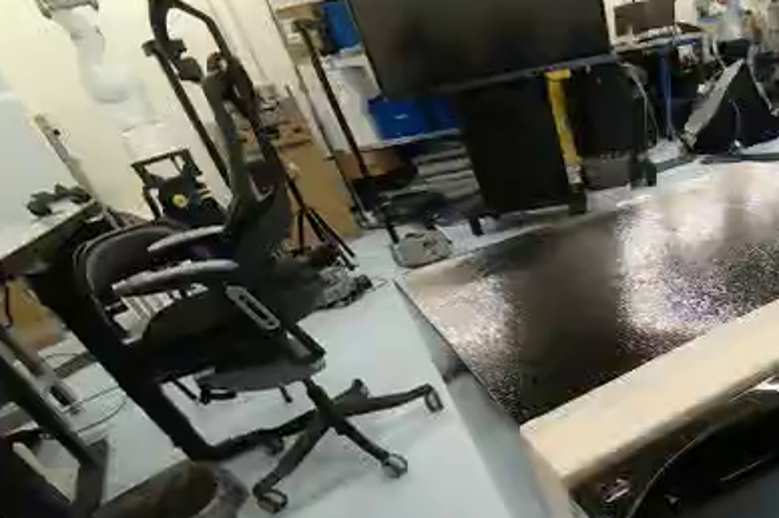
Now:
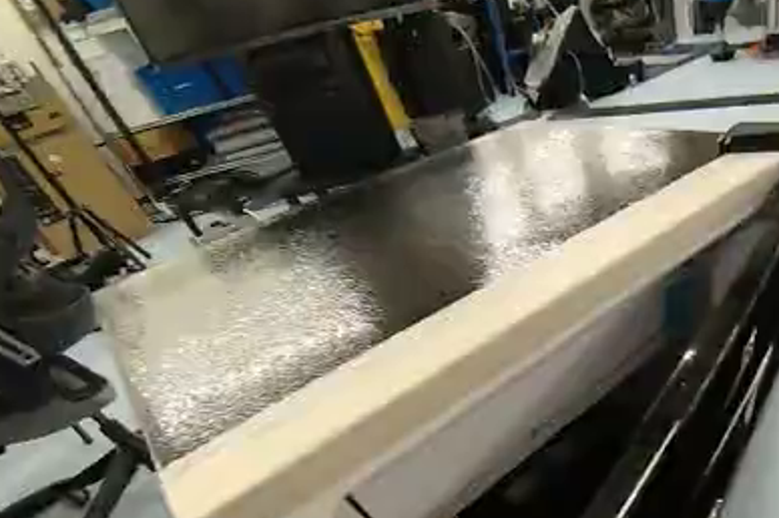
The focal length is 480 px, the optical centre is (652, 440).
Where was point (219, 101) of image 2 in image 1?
[428, 132]
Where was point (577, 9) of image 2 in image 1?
[744, 62]
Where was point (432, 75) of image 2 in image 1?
[604, 119]
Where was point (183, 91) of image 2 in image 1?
[400, 121]
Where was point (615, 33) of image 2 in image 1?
[775, 85]
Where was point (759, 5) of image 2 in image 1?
out of view
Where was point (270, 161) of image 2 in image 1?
[460, 185]
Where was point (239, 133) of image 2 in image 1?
[440, 160]
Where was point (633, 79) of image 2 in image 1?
out of view
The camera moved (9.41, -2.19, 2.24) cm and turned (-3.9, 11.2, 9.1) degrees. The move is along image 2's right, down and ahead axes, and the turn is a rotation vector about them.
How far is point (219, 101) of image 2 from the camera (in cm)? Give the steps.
Same point in image 1: (428, 132)
Lens distortion: too large to triangulate
Depth ≈ 326.0 cm
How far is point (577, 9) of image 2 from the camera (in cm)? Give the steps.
Same point in image 1: (744, 62)
Lens distortion: small
Corrected for the turn = (744, 62) rotated by (3.9, -11.2, -9.1) degrees = (586, 6)
Parallax in x = 586 - 577 = 9 px, too small to triangulate
Depth ≈ 417.3 cm
